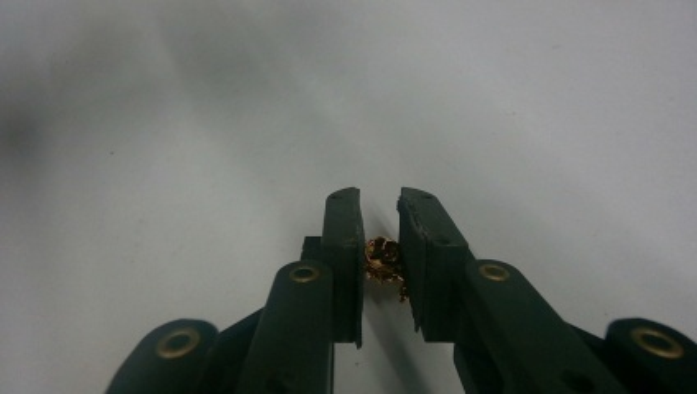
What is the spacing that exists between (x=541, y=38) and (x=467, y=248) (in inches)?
5.25

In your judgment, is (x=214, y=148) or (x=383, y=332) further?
(x=214, y=148)

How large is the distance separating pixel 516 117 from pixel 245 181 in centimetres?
10.7

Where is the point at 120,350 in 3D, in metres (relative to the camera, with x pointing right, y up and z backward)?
(-0.070, -0.048, -0.110)

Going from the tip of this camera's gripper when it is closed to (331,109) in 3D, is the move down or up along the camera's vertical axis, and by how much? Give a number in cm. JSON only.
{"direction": "up", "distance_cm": 4.3}

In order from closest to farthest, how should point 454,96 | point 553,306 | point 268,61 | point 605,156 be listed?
point 553,306
point 605,156
point 454,96
point 268,61

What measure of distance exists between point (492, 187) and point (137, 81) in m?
0.166

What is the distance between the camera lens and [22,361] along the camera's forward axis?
0.366 feet

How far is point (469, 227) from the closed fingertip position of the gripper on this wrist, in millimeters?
32

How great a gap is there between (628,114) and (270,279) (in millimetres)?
144

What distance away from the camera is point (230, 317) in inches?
4.37

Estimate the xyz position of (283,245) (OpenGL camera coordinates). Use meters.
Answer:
(-0.022, -0.017, -0.121)

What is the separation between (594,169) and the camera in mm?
124

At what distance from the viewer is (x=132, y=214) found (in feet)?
0.438

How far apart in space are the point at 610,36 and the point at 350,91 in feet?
0.378

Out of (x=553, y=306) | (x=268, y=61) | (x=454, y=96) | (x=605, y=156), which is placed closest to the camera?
(x=553, y=306)

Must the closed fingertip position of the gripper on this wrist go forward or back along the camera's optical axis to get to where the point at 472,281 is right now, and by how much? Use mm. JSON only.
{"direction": "back", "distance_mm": 48}

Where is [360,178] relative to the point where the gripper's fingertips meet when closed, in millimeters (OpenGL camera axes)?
(-4, 13, -19)

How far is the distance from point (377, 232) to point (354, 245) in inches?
1.63

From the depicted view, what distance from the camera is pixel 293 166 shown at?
13.7cm

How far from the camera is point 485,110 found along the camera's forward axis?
141 millimetres

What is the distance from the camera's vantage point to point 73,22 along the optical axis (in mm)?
199

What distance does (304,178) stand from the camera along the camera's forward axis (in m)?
0.134

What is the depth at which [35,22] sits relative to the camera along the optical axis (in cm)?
20.3

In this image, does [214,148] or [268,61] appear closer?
[214,148]

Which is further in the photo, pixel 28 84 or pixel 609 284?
pixel 28 84

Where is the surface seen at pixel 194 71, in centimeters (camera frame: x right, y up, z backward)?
(-7.3, 6.0, -16.9)
